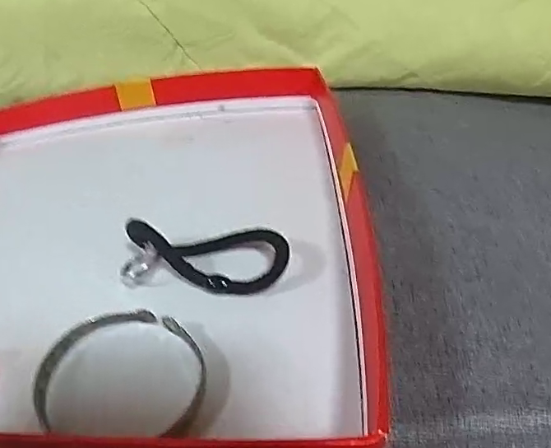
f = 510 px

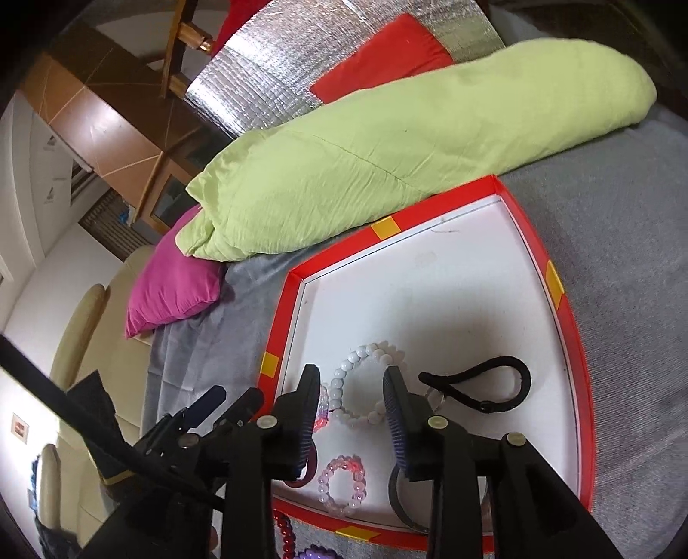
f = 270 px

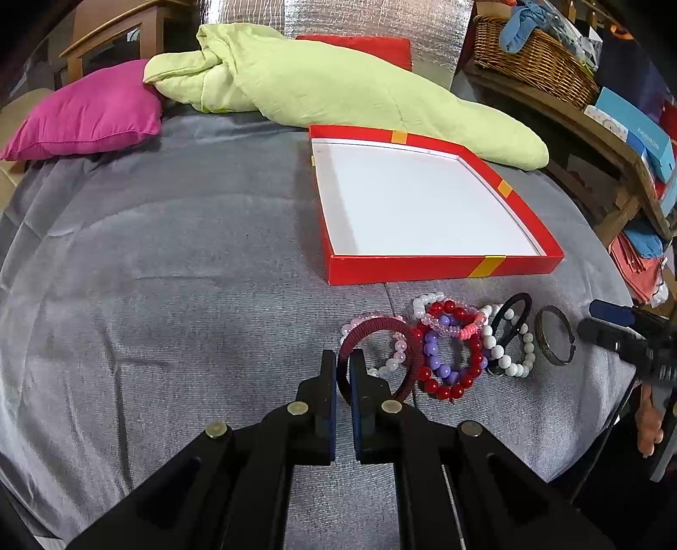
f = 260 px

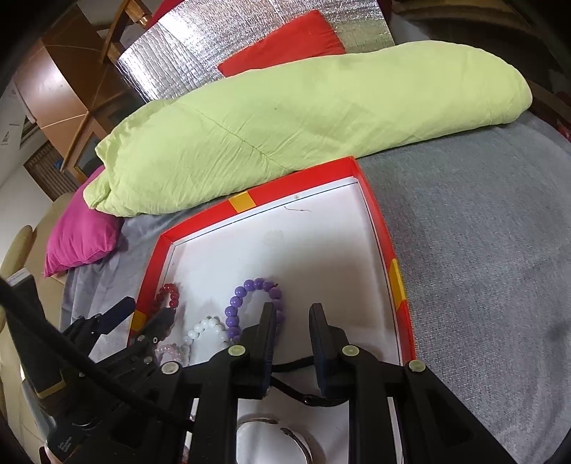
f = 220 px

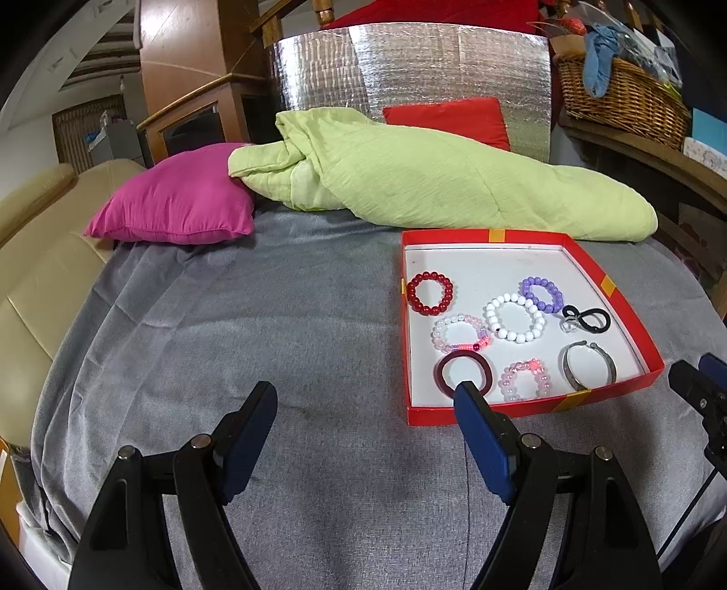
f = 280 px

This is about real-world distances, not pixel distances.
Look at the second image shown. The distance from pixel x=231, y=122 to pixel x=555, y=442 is 45 inches.
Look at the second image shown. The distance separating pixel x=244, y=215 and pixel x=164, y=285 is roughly 14 inches.
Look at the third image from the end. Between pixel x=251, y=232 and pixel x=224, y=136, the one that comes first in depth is pixel x=251, y=232.
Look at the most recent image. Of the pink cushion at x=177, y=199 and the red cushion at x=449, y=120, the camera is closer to the pink cushion.
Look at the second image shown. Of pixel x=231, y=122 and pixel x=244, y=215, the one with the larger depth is pixel x=231, y=122.
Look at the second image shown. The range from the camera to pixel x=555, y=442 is 4 inches.
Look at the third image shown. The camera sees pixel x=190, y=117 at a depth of 14 inches.
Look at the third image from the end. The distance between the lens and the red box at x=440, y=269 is 7 inches.
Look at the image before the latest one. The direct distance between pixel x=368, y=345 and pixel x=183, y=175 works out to 12 inches.
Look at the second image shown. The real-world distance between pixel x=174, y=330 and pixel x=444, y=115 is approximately 29 inches.
